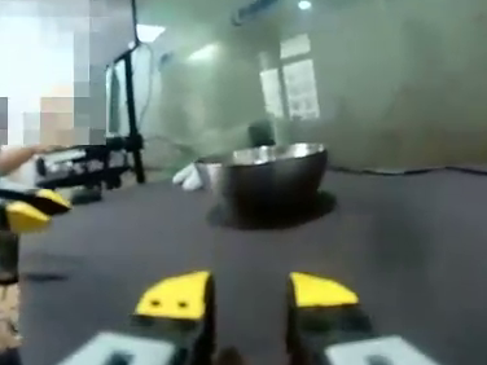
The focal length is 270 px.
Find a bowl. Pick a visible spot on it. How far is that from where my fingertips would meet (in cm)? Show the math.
Where the fingertips would meet: at (271, 260), depth: about 12.8 cm
Bowl: at (271, 179), depth: about 31.3 cm
Forward = object depth - fingertip depth = 31.3 - 12.8 = 18.5 cm
Right of the fingertips: about 1.4 cm
Down from the fingertips: about -2.1 cm
Total distance = sqrt(forward^2 + right^2 + down^2) = sqrt(18.5^2 + 1.4^2 + (-2.1)^2) = 18.7 cm
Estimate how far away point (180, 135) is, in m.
1.279
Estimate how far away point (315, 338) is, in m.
0.063
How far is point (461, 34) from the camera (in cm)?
40.6
